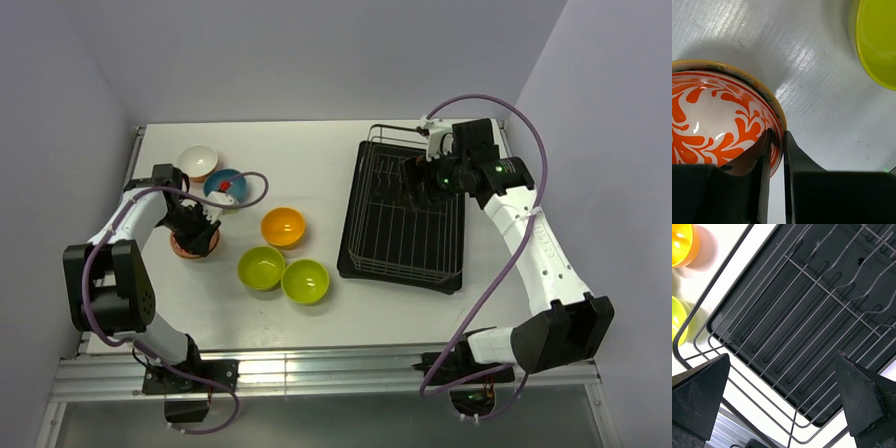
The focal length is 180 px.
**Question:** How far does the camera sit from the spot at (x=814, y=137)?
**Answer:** Looks like 8.9 inches.

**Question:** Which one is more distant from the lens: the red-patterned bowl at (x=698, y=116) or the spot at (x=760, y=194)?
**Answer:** The red-patterned bowl at (x=698, y=116).

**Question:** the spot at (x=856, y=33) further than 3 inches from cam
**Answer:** Yes

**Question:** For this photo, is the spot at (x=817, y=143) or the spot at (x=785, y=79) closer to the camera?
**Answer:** The spot at (x=785, y=79), by the look of it.

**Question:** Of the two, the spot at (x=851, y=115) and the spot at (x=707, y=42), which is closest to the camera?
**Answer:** The spot at (x=707, y=42) is closer to the camera.

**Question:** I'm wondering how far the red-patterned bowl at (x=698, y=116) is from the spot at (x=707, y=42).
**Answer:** Roughly 2.6 inches in a straight line.

